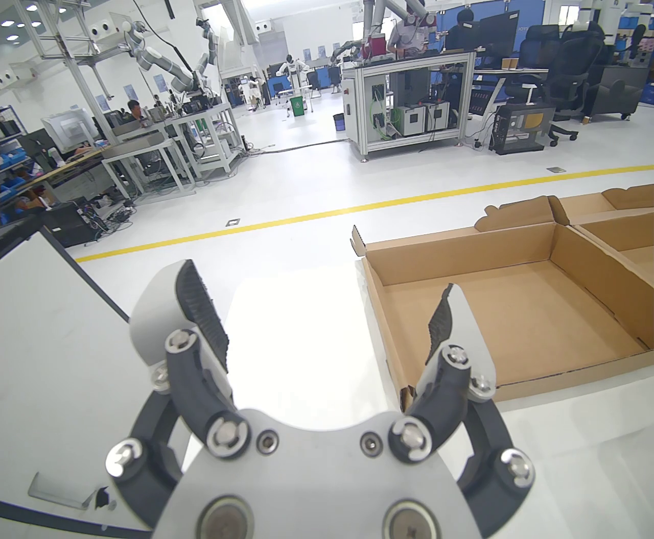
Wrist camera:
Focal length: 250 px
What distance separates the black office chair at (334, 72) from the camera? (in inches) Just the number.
227.6
